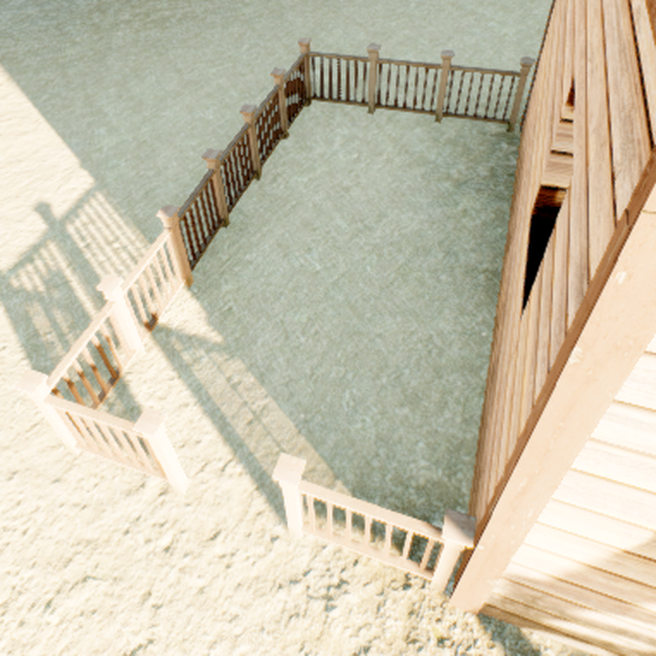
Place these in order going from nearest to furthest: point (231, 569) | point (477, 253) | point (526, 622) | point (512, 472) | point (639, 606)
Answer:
point (512, 472) < point (639, 606) < point (526, 622) < point (231, 569) < point (477, 253)

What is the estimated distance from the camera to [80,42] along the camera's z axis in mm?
10019

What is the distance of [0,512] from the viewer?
174 inches

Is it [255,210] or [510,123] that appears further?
[510,123]

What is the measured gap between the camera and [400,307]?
5682mm

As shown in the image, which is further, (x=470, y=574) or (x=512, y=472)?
(x=470, y=574)

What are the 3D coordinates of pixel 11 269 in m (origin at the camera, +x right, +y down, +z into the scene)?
(-3.67, -0.69, 6.07)

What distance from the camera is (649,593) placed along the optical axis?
9.83 ft

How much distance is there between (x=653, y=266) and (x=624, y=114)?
0.72 metres

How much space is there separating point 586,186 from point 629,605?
7.25 feet

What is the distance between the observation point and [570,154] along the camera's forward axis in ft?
12.3

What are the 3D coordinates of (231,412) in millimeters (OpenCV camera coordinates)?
(-868, 711, 4951)

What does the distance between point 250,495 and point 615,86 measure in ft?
12.1

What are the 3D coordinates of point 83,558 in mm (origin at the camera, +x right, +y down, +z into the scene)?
(-1822, 1671, 4212)

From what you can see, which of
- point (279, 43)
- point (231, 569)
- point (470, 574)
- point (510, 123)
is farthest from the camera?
point (279, 43)

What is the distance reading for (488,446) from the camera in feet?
13.0

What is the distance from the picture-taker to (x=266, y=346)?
5.39 m

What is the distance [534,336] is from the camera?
2903 millimetres

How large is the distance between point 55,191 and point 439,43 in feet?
23.1

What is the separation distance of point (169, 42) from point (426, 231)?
705 centimetres

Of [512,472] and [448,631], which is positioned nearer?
[512,472]

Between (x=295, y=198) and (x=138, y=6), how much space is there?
315 inches

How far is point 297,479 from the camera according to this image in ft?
11.5
